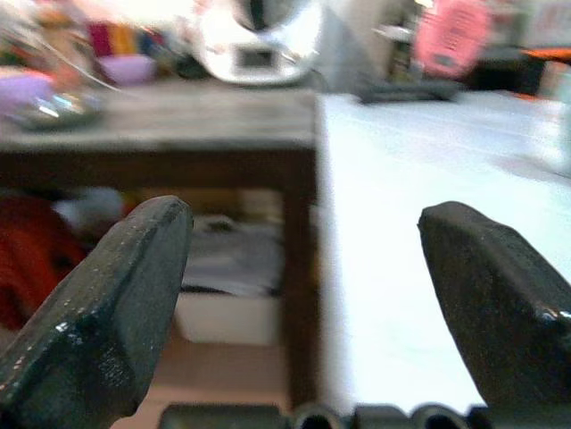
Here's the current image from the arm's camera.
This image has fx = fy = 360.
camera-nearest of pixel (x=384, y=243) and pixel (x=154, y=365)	pixel (x=154, y=365)
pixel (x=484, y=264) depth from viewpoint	73 mm
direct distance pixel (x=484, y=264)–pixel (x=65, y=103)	759 mm
